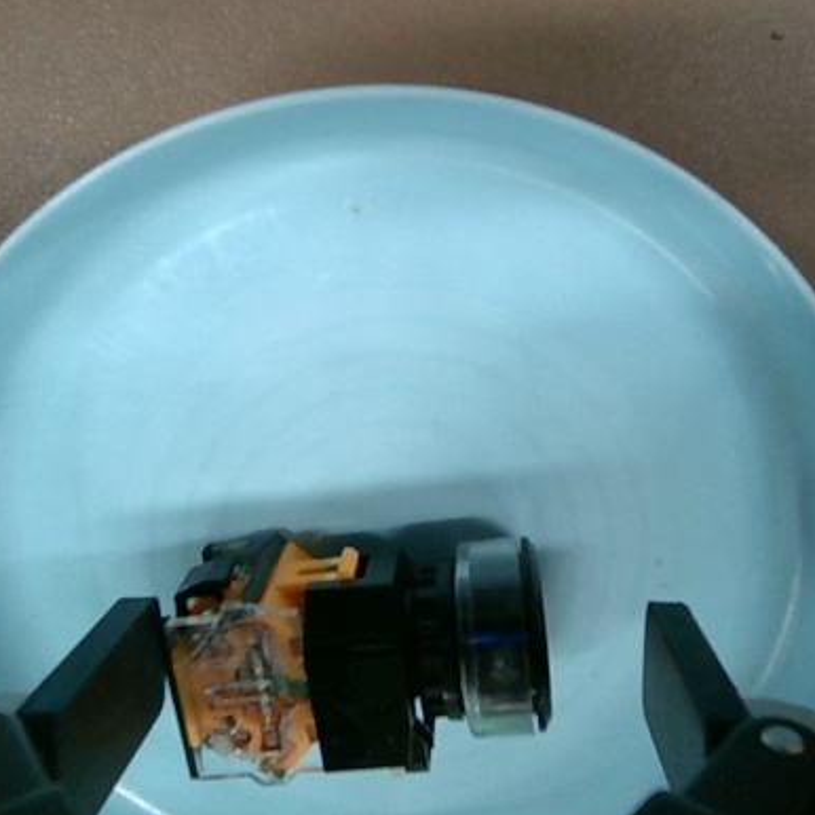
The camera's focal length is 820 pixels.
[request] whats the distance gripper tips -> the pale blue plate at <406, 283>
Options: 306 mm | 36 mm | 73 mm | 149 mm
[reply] 73 mm
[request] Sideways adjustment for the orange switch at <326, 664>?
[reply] 12 mm left.
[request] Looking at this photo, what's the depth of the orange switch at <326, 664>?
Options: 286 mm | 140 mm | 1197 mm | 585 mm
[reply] 140 mm
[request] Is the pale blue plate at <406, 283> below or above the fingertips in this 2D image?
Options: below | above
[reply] above
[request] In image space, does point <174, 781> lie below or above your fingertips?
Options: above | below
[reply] below
